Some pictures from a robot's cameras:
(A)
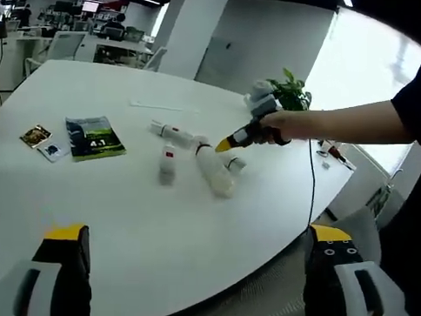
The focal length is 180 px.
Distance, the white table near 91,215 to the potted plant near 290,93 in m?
1.10 m or so.

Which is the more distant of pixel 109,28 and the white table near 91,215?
Pixel 109,28 is further away.

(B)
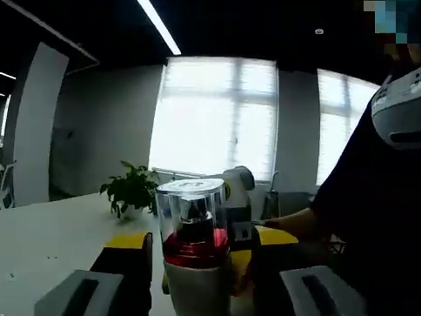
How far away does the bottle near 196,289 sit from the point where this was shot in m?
0.09 m from the camera.

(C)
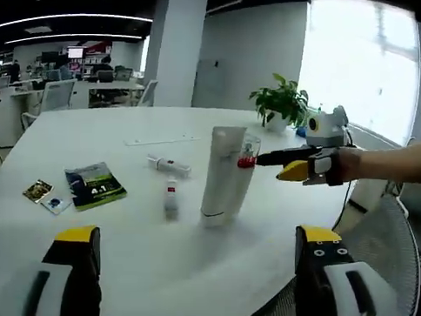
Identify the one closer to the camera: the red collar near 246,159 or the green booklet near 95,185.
The closer one is the red collar.

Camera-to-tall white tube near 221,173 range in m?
Estimated at 0.28 m.

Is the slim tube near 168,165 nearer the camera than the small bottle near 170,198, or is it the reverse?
It looks like the small bottle is nearer.

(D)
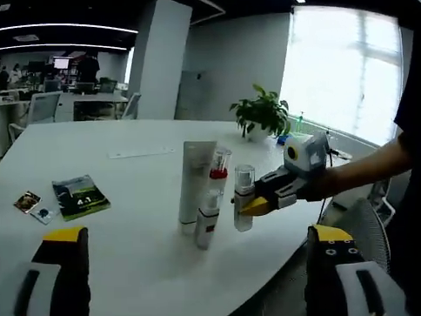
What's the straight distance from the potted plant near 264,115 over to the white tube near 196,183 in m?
About 0.89 m apart.

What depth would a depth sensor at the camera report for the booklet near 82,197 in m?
Around 0.35 m.

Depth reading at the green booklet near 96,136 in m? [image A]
Maybe 0.35 m.

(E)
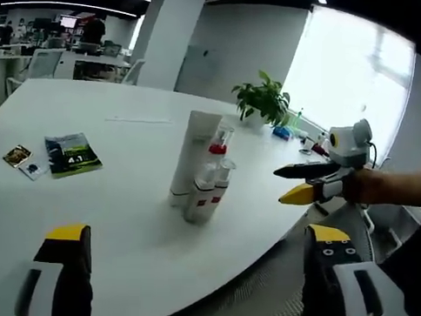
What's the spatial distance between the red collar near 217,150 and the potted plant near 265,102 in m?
roughly 0.84 m

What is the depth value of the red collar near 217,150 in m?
0.33 m.

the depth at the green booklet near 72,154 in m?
Roughly 0.33 m from the viewpoint.

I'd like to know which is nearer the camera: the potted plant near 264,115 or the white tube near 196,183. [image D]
Should be the white tube.

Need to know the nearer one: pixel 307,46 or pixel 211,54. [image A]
Closer: pixel 307,46

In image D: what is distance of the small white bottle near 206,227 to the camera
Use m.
Close to 0.29 m.

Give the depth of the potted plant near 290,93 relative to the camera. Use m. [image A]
Looks like 0.98 m.

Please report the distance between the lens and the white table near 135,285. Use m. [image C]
Somewhere near 0.19 m.

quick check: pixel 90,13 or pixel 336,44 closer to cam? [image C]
Pixel 336,44 is in front.

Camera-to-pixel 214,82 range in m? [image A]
Approximately 3.63 m.

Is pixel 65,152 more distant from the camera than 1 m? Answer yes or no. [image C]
No

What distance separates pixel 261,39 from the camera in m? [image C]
It's about 2.57 m away.

